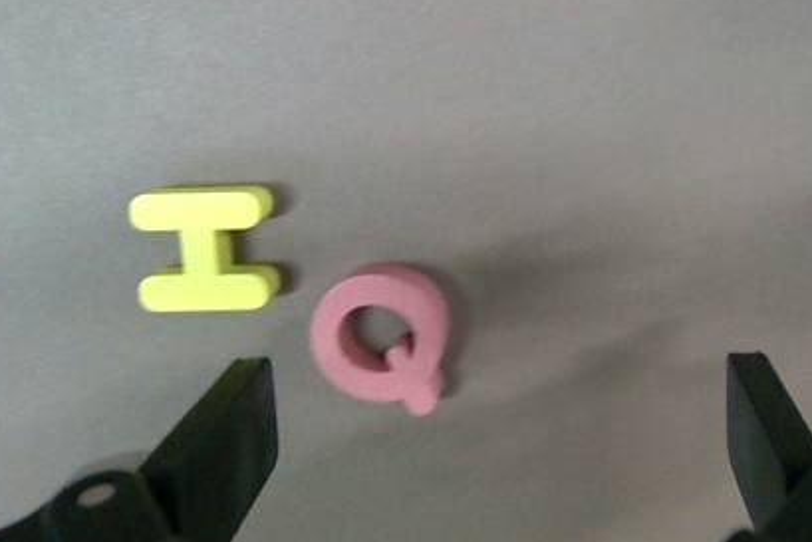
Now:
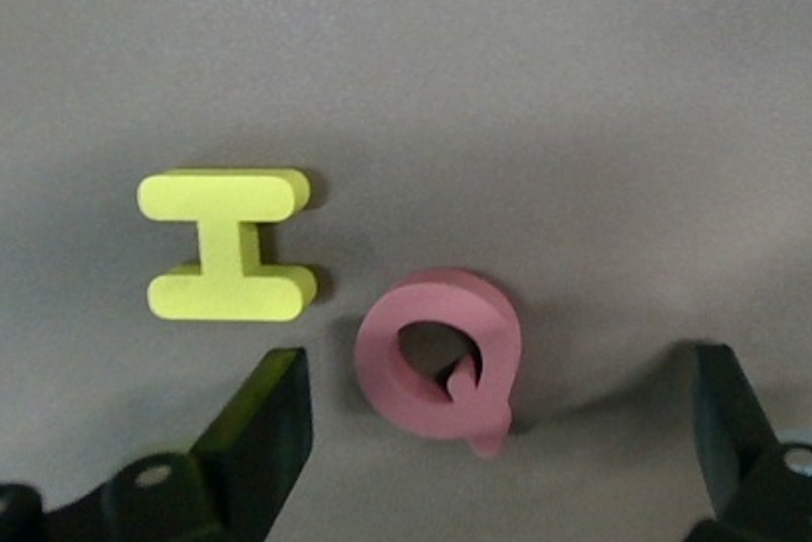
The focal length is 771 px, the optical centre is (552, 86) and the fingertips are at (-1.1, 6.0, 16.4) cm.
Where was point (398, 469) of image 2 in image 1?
[345, 425]
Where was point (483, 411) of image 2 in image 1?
[417, 377]
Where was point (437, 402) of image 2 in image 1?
[377, 371]
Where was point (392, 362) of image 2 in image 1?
[340, 340]
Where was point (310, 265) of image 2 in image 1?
[276, 262]
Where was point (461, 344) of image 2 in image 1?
[399, 322]
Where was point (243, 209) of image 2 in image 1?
[217, 220]
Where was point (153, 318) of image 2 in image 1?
[144, 312]
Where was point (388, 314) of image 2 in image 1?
[338, 301]
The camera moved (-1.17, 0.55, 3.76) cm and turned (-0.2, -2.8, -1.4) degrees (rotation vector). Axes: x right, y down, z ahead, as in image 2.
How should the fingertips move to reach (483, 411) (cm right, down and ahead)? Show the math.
Match in image 1: (417, 377)
Lens distortion: small
With the camera's turn undone = (417, 377) rotated by (0.2, 2.8, 1.4) degrees = (449, 369)
Parallax in y = 369 - 411 = -42 px
Pixels from centre = 369 - 86 = 283 px
Depth = (focal length · move down - pixels from centre · move ahead) / parallax = (771 · 0.55 - 283 · 3.76) / (-42) = (424.05 - 1064.08) / (-42) = -640.03 / (-42) = 15.2 cm
Right of the camera = (x - centre x) · depth / focal length = (483 - 552) · 15.2 / 771 = -1.4 cm
Down from the camera = (y - centre y) · depth / focal length = (411 - 86) · 15.2 / 771 = 6.4 cm
From the fingertips = (right, down, depth) - fingertips = (-1.4, 6.4, 15.2) - (-1.1, 6.0, 16.4) = (-0.3, 0.4, -1.2) cm
Between the fingers? yes
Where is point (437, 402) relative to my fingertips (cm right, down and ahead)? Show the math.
Match in image 1: (377, 371)
Lens distortion: small
With the camera's turn undone = (377, 371) rotated by (0.2, 2.8, 1.4) degrees = (410, 361)
Parallax in y = 361 - 402 = -41 px
Pixels from centre = 361 - 86 = 275 px
Depth = (focal length · move down - pixels from centre · move ahead) / parallax = (771 · 0.55 - 275 · 3.76) / (-41) = (424.05 - 1034) / (-41) = -609.95 / (-41) = 14.9 cm
Right of the camera = (x - centre x) · depth / focal length = (437 - 552) · 14.9 / 771 = -2.2 cm
Down from the camera = (y - centre y) · depth / focal length = (402 - 86) · 14.9 / 771 = 6.1 cm
From the fingertips = (right, down, depth) - fingertips = (-2.2, 6.1, 14.9) - (-1.1, 6.0, 16.4) = (-1.1, 0.1, -1.5) cm
Between the fingers? yes
